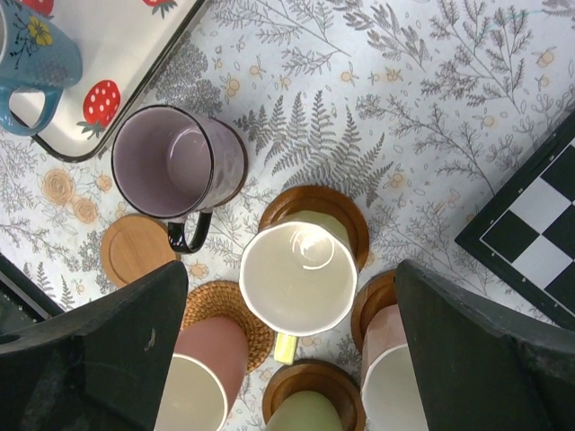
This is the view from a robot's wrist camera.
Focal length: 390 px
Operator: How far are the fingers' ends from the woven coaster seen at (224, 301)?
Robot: About 27.7 cm.
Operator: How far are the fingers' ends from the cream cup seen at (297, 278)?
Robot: About 18.7 cm.
